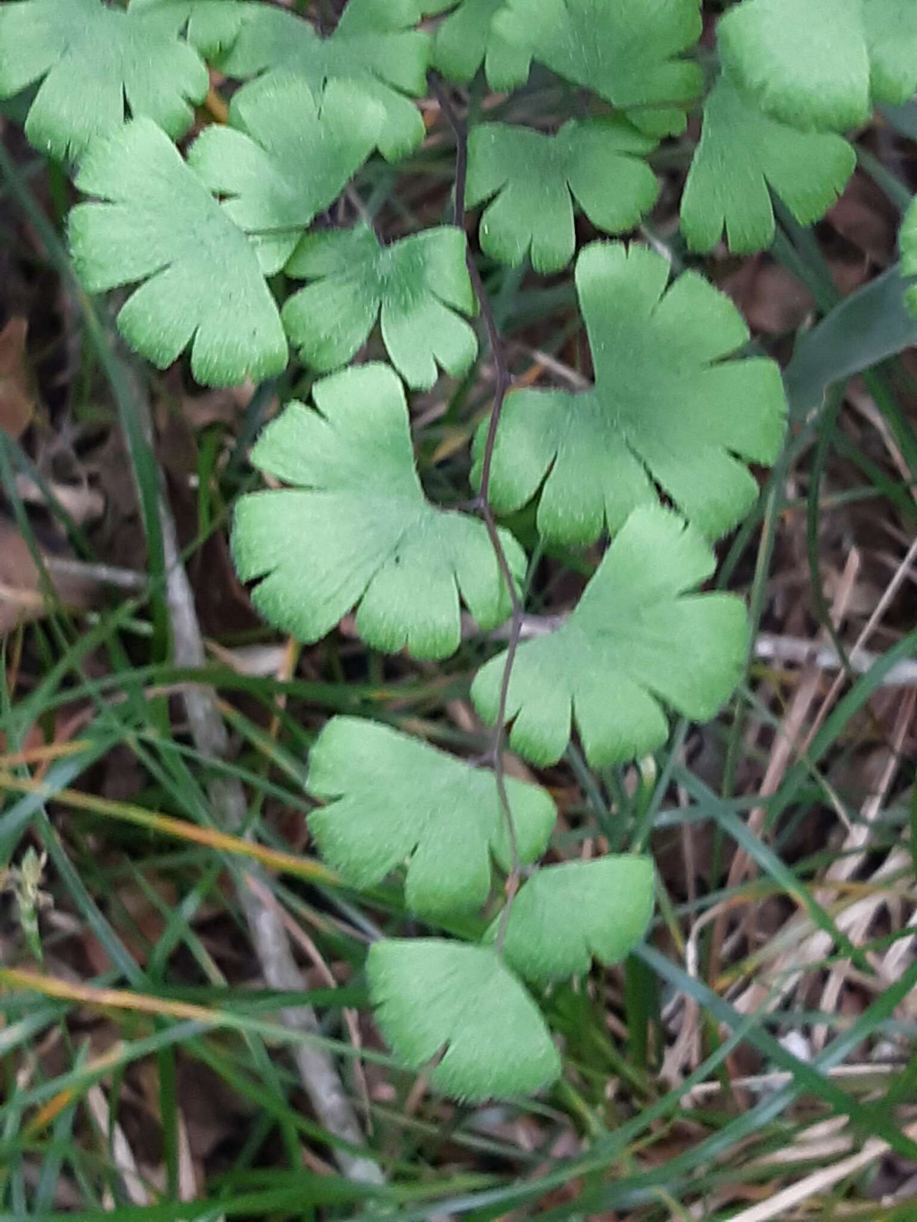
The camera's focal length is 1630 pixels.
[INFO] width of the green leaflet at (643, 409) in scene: 0.6 inches
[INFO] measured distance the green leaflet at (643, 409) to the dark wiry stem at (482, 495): 0.4 inches
